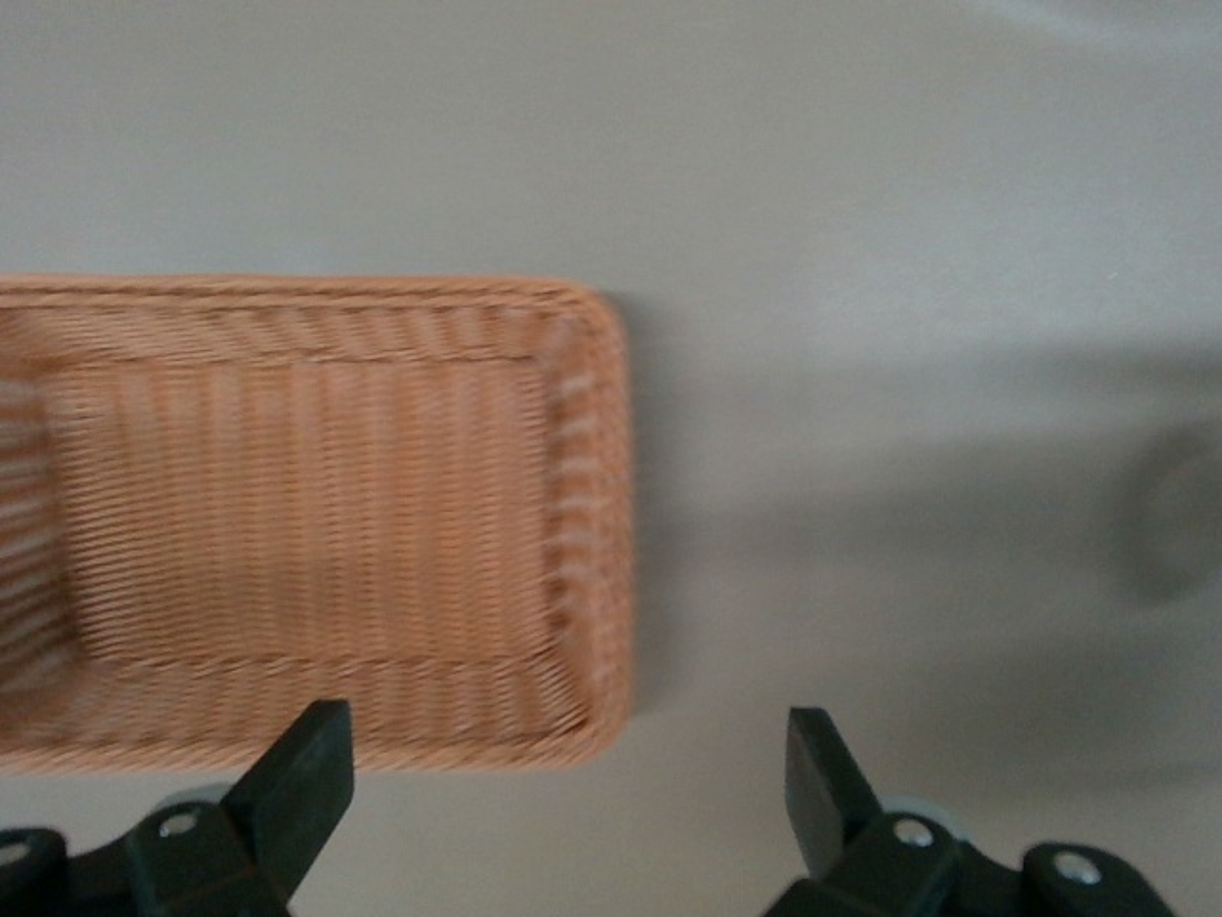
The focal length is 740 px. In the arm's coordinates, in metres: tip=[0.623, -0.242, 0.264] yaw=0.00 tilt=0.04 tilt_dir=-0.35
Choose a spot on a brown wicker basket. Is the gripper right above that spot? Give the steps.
Brown wicker basket: at (287, 491)
Going straight down, the gripper lands at: (580, 545)
Error right in the picture ≈ -0.163 m
Error up in the picture ≈ 0.026 m
Picture right, in the arm's axes = (cos(yaw), sin(yaw)) = (cos(0.00), sin(0.00)) = (1.000, 0.000)
Picture up, in the arm's axes = (-sin(yaw), cos(yaw)) = (0.000, 1.000)
Move = error right * picture right + error up * picture up = -0.163 * (1.000, 0.000) + 0.026 * (0.000, 1.000) = (-0.163, 0.026) m
New position = tip + move = (0.623, -0.242) + (-0.163, 0.026) = (0.460, -0.216) m
Distance to move = sqrt((-0.163)^2 + 0.026^2) = 0.165 m
Lined up (within 0.02 m)? 0.165 >= 0.02, so no
